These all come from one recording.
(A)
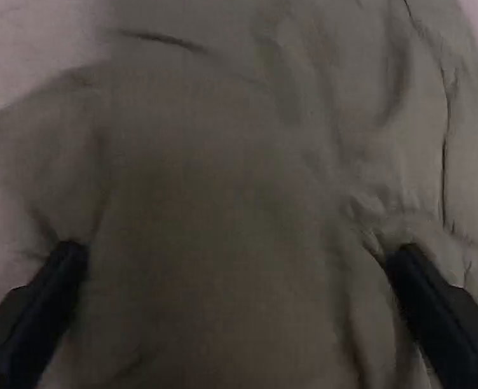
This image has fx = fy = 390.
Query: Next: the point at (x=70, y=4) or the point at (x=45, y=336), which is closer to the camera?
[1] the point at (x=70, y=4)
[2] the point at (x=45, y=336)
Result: [2]
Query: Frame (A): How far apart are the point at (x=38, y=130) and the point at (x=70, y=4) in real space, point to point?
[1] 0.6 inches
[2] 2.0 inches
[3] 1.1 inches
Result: [2]
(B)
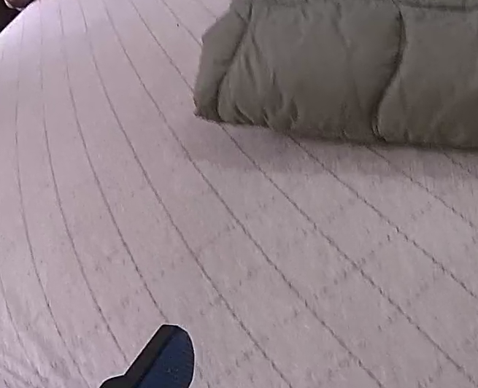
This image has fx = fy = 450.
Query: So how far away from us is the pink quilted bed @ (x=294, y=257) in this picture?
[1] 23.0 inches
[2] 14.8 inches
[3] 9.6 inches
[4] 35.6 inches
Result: [3]
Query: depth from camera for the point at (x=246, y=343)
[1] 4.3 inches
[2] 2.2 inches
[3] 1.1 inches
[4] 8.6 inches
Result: [4]
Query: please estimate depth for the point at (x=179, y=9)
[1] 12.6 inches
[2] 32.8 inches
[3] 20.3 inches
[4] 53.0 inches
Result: [3]
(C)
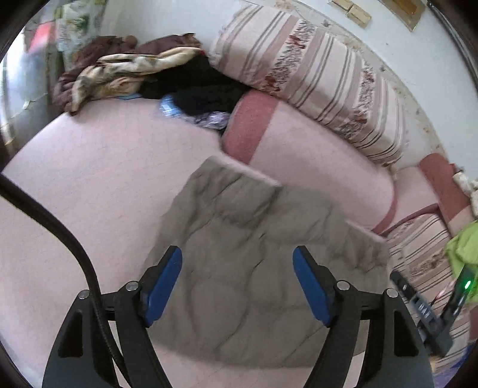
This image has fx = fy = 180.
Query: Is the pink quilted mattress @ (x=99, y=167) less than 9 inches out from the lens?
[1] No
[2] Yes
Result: [1]
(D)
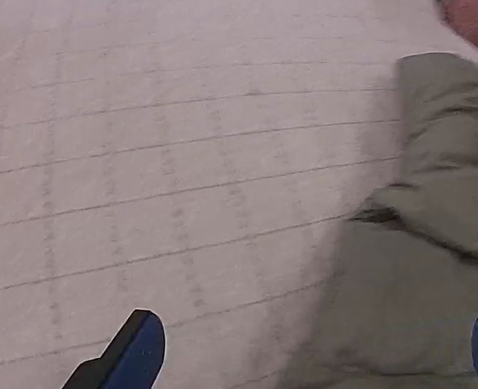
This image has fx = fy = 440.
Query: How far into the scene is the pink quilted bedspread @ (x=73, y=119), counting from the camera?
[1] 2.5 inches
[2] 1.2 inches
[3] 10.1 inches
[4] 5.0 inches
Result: [3]
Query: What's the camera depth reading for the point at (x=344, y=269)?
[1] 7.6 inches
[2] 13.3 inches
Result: [1]
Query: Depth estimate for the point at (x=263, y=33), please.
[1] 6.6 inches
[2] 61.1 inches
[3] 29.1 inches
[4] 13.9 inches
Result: [4]
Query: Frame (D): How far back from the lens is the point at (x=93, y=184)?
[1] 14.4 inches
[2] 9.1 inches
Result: [2]
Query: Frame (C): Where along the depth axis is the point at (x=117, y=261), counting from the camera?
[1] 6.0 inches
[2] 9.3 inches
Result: [2]
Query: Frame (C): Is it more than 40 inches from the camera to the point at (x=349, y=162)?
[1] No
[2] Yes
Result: [1]
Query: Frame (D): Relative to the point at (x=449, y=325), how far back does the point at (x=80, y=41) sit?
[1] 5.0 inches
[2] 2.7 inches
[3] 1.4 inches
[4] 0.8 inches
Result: [1]
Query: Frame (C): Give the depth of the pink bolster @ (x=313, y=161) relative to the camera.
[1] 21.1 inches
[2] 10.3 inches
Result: [1]
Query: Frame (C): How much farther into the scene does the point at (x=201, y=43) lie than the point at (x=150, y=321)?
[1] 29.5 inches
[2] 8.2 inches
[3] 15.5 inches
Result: [3]
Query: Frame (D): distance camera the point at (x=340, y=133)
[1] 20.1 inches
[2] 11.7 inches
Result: [2]
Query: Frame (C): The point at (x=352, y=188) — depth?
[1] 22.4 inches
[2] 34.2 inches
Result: [1]
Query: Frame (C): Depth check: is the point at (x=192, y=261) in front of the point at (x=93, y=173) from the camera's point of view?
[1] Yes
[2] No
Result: [1]
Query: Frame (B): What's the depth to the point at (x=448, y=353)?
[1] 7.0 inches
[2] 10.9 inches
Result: [1]
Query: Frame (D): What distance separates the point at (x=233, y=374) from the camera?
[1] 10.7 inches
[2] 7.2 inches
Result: [2]
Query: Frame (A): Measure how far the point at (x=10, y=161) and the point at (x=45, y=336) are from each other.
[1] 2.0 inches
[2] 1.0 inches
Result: [1]
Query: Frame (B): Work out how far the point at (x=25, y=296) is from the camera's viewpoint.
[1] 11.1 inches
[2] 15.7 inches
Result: [1]
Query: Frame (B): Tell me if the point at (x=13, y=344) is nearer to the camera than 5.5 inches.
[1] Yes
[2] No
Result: [2]
